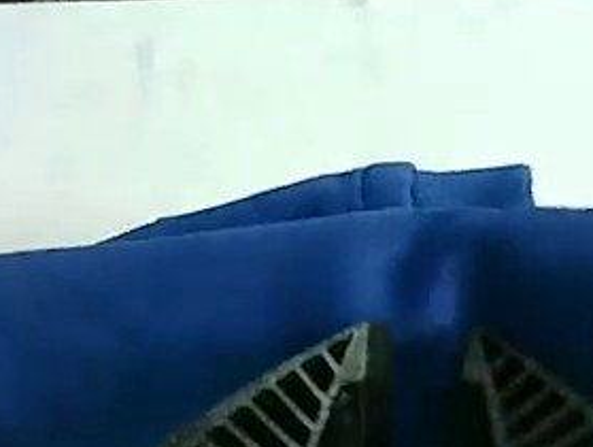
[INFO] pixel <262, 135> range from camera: 291 millimetres.
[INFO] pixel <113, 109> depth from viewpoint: 290 millimetres.
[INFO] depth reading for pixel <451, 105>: 306 millimetres.
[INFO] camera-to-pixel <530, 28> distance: 328 millimetres.
